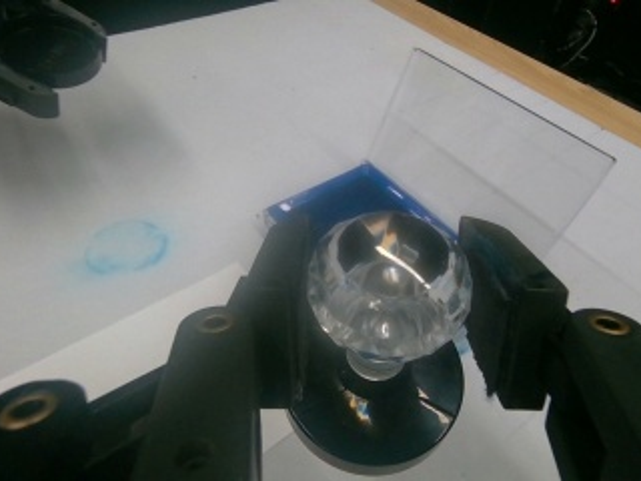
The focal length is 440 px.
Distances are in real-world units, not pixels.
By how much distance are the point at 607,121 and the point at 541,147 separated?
10.40 inches

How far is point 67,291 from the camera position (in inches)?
10.06

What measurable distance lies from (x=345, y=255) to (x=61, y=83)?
25.7 centimetres

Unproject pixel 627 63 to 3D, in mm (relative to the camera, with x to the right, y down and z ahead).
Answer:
(1205, -696, 1616)

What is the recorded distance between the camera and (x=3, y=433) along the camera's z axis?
5.6 centimetres

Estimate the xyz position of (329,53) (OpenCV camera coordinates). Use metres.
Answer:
(0.010, -0.197, 0.456)

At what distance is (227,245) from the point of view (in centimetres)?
27.9

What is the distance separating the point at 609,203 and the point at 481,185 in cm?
13.0

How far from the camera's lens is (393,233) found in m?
0.089

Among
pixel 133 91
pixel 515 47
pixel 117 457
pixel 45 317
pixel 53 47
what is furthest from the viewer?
pixel 515 47

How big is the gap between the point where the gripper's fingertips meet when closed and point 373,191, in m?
0.186

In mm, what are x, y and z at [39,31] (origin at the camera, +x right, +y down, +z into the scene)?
(-168, -125, 270)

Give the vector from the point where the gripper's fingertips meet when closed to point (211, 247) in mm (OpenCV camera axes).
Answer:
(-84, -4, 166)

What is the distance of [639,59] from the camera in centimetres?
156.2

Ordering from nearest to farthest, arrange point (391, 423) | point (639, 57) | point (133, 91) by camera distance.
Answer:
point (391, 423) < point (133, 91) < point (639, 57)

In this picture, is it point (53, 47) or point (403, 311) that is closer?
point (403, 311)

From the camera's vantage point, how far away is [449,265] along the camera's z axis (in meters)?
0.085

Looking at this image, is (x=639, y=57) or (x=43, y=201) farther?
(x=639, y=57)

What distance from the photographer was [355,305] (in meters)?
0.082

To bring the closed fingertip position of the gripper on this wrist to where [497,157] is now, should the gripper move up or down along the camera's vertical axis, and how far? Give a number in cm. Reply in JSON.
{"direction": "up", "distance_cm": 5.6}

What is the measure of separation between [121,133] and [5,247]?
125mm

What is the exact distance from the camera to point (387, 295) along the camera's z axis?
0.081m

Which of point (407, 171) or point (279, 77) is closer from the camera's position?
point (407, 171)

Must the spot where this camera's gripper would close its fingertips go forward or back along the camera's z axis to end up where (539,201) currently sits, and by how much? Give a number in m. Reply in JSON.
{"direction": "forward", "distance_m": 0.119}

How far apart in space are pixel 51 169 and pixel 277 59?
9.19 inches

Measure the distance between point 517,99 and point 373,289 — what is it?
15.51 inches

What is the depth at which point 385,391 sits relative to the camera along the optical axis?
0.105 meters
